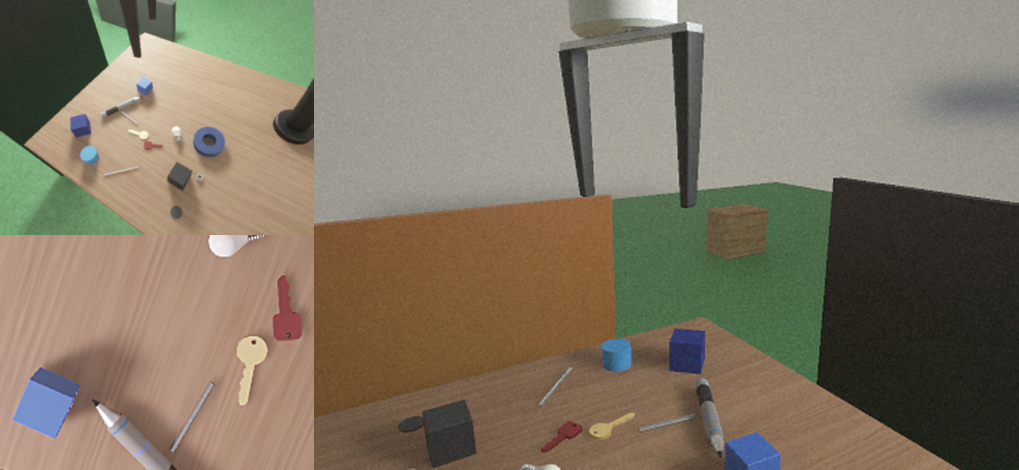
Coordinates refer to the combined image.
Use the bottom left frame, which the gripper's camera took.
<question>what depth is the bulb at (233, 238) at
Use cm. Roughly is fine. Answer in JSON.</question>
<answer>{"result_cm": 36}</answer>
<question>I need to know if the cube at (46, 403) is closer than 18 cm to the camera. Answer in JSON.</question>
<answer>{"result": false}</answer>
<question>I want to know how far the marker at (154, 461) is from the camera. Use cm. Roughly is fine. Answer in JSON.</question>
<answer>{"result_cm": 40}</answer>
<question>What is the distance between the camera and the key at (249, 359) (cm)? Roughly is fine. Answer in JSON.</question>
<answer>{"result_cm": 39}</answer>
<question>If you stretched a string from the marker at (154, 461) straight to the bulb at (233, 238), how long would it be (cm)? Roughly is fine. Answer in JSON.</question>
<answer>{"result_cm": 17}</answer>
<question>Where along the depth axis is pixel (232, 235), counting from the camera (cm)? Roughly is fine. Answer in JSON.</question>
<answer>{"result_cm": 36}</answer>
